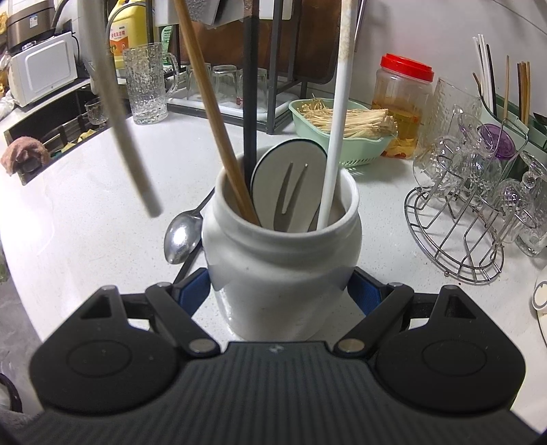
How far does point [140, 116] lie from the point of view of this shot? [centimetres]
42.1 centimetres
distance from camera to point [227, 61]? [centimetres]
44.8 centimetres
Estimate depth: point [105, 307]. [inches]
2.8 inches
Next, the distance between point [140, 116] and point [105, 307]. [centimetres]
46.2 centimetres
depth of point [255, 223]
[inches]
4.3 inches
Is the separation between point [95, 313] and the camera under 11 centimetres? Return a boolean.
true
